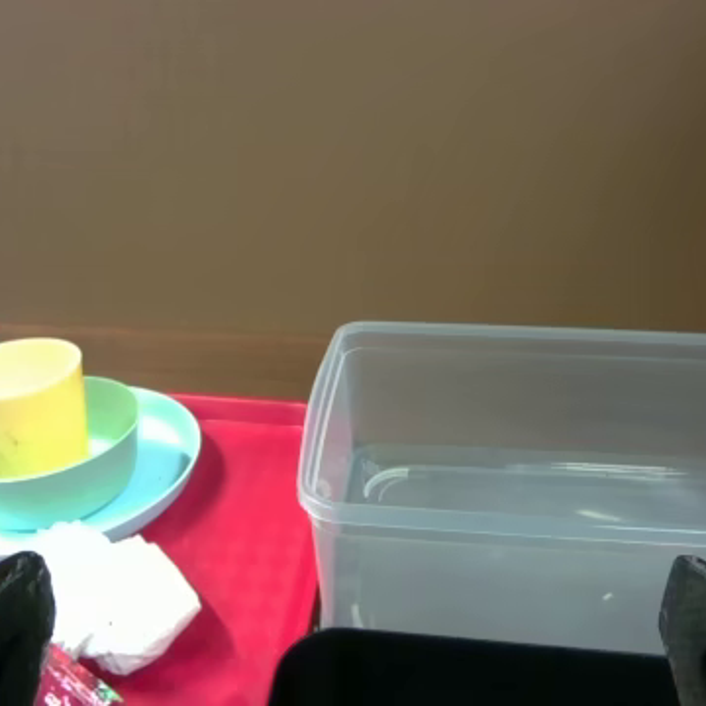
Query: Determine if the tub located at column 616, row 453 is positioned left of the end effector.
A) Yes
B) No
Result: B) No
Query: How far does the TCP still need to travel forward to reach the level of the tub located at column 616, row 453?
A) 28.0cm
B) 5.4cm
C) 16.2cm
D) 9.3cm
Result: A) 28.0cm
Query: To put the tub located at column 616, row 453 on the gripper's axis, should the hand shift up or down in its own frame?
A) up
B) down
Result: B) down
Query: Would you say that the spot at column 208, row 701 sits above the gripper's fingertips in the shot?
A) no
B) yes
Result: A) no
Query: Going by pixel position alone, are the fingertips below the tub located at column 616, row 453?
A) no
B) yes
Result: B) yes
